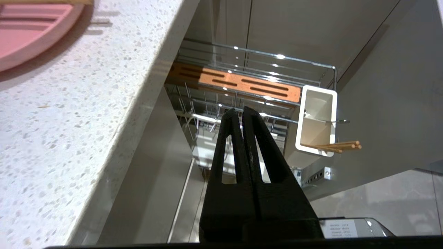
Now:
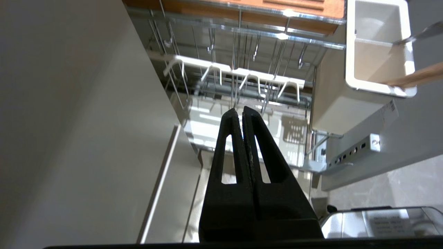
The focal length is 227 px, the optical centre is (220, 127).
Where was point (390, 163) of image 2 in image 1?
[335, 189]
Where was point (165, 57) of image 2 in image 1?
[185, 115]
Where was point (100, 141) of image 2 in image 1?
[162, 183]
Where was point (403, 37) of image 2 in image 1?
[331, 119]
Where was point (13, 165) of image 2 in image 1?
[143, 201]
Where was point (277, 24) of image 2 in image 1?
[259, 100]
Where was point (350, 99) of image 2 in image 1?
[300, 153]
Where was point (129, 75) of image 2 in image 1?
[174, 145]
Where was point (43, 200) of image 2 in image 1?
[146, 214]
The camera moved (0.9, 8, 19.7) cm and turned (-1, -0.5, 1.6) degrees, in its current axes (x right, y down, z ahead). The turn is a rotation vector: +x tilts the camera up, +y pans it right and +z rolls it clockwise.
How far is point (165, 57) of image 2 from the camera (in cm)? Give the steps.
In image 1: (185, 115)
Lens distortion: small
Without the rotation = (185, 115) rotated by (1, 0.5, -1.6) degrees = (187, 112)
Disparity in y = 112 − 57 = 55 px
Pixels from centre = 112 − 127 = -15 px
Depth = (focal length × move down − pixels from centre × move ahead) ÷ disparity = (227 × 8 − (-15) × 19.7) ÷ 55 = (1816 − (-295.5)) ÷ 55 = 2111.5 ÷ 55 = 38.4 cm
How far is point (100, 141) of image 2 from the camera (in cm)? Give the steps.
In image 1: (162, 183)
Lens distortion: small
Without the rotation = (162, 183) rotated by (1, 0.5, -1.6) degrees = (166, 180)
Disparity in x = 166 − 100 = 66 px
Pixels from centre = 166 − 220 = -54 px
Depth = (focal length × move right − pixels from centre × move ahead) ÷ disparity = (227 × 0.9 − (-54) × 19.7) ÷ 66 = (204.3 − (-1063.8)) ÷ 66 = 1268.1 ÷ 66 = 19.2 cm
